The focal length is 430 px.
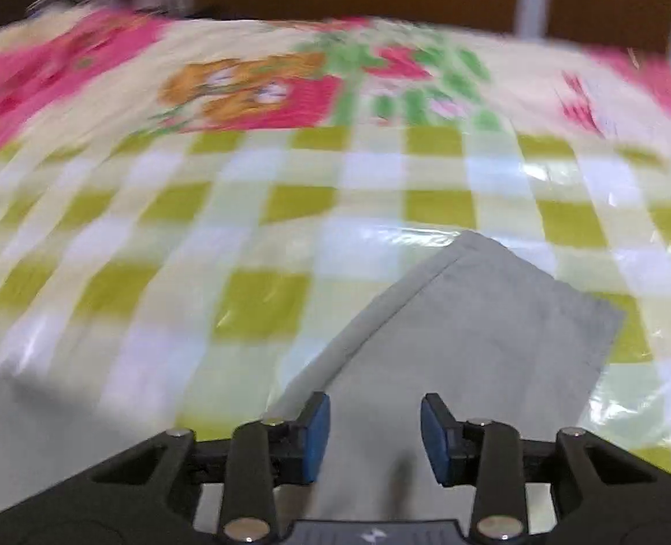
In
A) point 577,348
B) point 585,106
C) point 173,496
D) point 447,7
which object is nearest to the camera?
point 173,496

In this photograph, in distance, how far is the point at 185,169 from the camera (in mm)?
400

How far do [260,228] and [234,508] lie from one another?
0.275 metres

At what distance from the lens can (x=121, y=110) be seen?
58.3 cm

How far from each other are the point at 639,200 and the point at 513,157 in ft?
0.427

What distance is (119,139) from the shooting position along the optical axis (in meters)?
0.477

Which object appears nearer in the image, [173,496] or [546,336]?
[173,496]

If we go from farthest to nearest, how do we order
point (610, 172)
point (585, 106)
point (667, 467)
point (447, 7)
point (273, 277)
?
point (447, 7) → point (585, 106) → point (610, 172) → point (273, 277) → point (667, 467)

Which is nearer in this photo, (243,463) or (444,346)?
(243,463)

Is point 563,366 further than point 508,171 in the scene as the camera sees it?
No

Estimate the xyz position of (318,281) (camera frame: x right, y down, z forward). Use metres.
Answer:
(-0.011, 0.005, 0.277)

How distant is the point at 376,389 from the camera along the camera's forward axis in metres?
0.200

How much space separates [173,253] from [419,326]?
0.187 meters

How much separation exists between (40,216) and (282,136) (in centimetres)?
27.1

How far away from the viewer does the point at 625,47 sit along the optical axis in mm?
2055

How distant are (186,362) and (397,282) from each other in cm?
13.9

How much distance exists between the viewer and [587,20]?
2019mm

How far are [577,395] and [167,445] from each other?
216mm

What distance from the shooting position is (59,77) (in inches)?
28.42

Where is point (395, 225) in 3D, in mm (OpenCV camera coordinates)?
(44, -35, 317)

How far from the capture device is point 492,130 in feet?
1.358

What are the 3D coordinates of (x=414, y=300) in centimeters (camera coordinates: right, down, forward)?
(4.8, 1.7, 26.0)

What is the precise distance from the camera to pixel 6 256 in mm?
329
